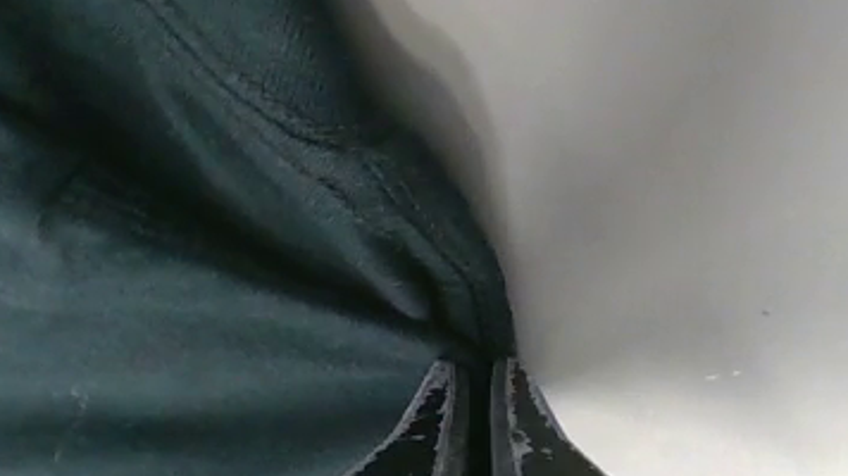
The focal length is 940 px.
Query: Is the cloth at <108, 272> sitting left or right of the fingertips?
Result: Left.
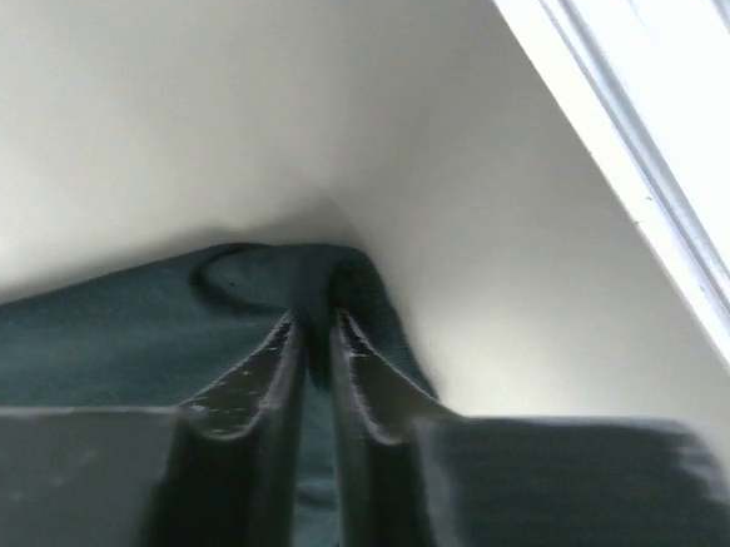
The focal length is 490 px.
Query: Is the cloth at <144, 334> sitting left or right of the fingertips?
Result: Left.
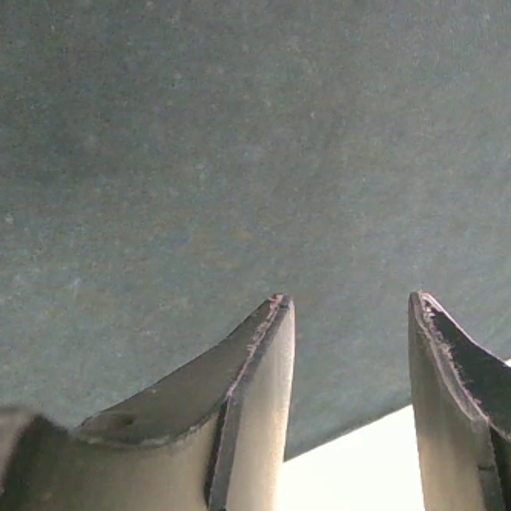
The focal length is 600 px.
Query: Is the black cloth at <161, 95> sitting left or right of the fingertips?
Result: Left.
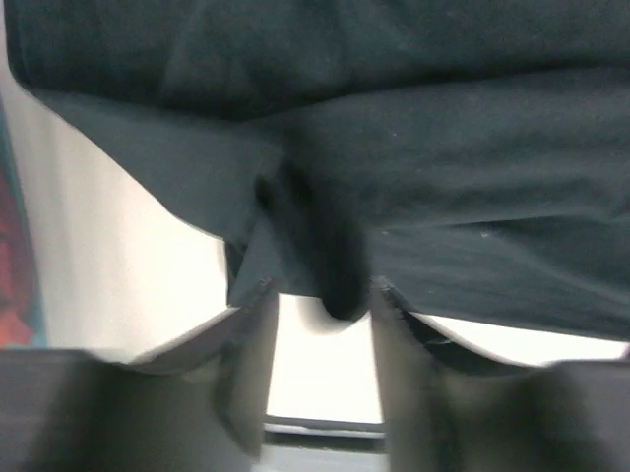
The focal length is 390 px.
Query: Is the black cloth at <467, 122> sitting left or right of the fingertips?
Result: Right.
